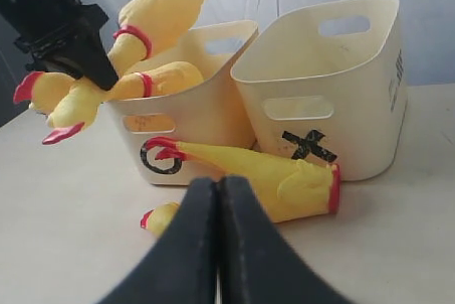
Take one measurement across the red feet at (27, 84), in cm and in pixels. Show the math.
Physical span ≈ 3.7 cm
Edges: (19, 102), (34, 72)
Apparent span = √((34 − 19)² + (102 − 72)²) = 34 px
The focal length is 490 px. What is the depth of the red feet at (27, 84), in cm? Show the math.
Distance = focal length × physical span ÷ apparent span = 490 × 3.7 ÷ 34 = 53.3 cm
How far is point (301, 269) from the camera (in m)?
0.077
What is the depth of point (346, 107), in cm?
51.4
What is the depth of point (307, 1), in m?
0.879
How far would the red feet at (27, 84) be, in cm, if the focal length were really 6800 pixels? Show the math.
Distance = focal length × physical span ÷ apparent span = 6800 × 3.7 ÷ 34 = 740.0 cm
